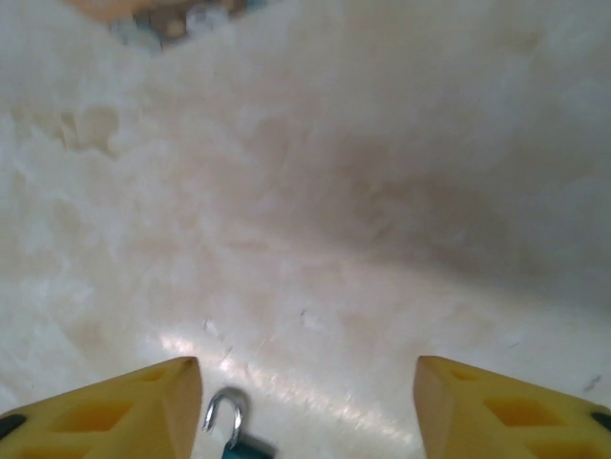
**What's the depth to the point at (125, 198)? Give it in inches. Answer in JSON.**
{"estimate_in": 7.9}

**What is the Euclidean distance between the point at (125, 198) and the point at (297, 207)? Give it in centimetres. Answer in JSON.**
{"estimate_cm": 9.6}

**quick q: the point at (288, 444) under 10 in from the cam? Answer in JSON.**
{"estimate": true}

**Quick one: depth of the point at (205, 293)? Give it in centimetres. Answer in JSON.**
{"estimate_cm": 19.1}

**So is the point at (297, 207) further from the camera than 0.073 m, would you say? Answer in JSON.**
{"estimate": true}

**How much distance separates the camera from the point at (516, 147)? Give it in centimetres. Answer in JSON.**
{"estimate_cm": 15.6}

